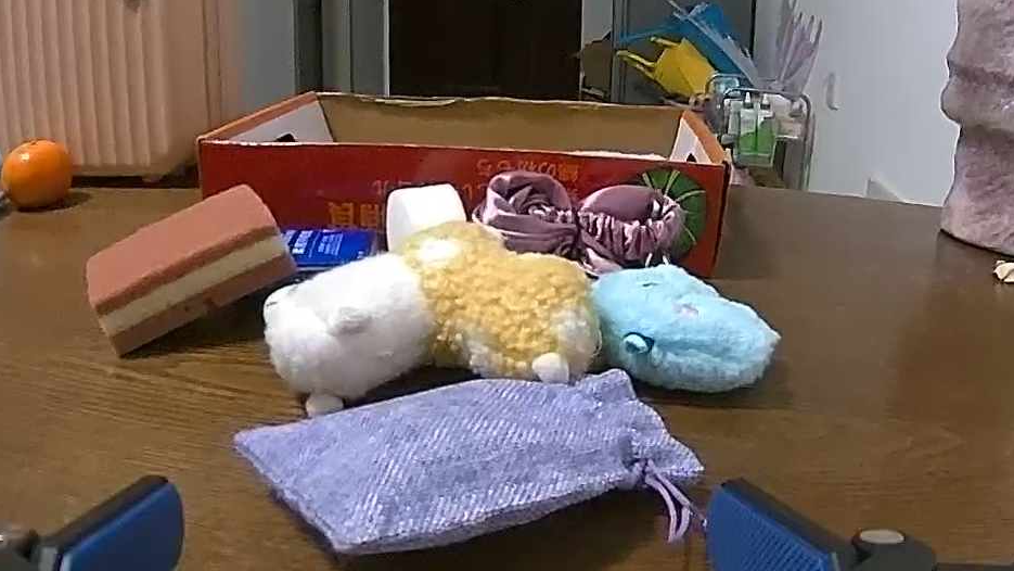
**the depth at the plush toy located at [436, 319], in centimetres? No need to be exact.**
33 centimetres.

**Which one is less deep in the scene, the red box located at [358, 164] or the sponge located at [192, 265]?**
The nearer one is the sponge.

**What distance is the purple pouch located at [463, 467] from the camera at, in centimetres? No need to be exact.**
Its depth is about 22 centimetres.

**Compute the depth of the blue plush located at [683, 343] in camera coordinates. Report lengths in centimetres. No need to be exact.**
It's roughly 32 centimetres from the lens.

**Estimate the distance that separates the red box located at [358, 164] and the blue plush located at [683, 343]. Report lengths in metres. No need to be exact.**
Somewhere around 0.24 metres.

